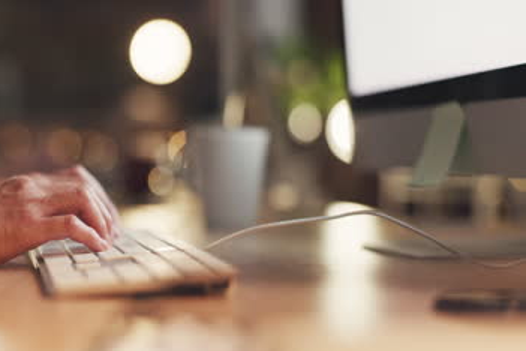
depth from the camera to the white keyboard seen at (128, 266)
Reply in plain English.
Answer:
The depth of the white keyboard seen at (128, 266) is 929 millimetres.
